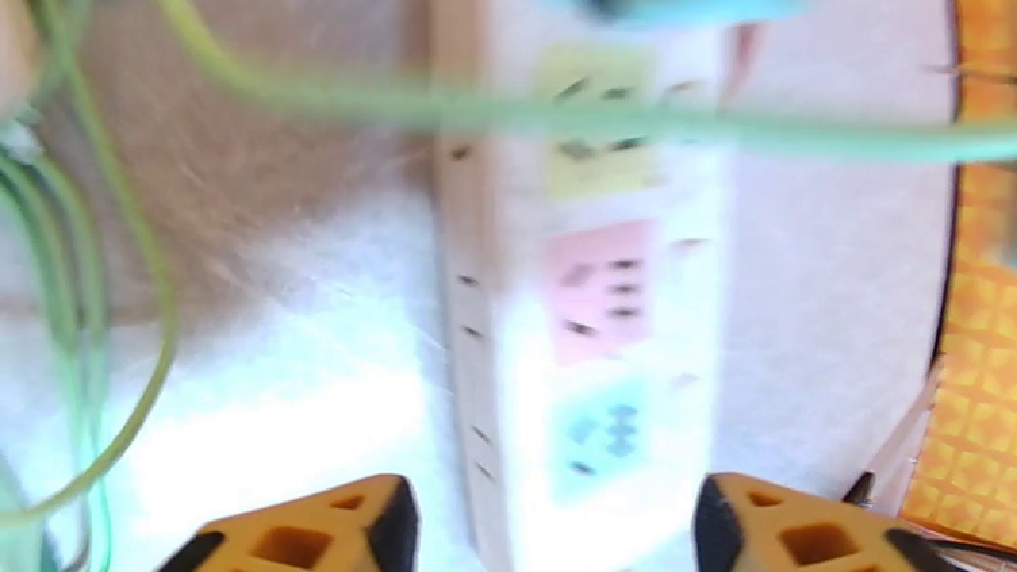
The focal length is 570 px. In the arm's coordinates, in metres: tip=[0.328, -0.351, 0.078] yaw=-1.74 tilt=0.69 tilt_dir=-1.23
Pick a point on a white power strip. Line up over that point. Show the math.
White power strip: pixel (587, 248)
Spot straight below the gripper: (406, 360)
Error right in the picture ≈ 0.034 m
Error up in the picture ≈ 0.032 m
Picture right, in the arm's axes = (cos(yaw), sin(yaw)) = (cos(-1.74), sin(-1.74)) = (-0.168, -0.986)
Picture up, in the arm's axes = (-sin(yaw), cos(yaw)) = (0.986, -0.168)
Move = error right * picture right + error up * picture up = 0.034 * (-0.168, -0.986) + 0.032 * (0.986, -0.168) = (0.026, -0.039) m
Goal = tip + move = (0.328, -0.351) + (0.026, -0.039) = (0.354, -0.390) m
Distance to move = sqrt(0.026^2 + (-0.039)^2) = 0.047 m
Already lined up (within 0.02 m)? 0.047 >= 0.02, so no
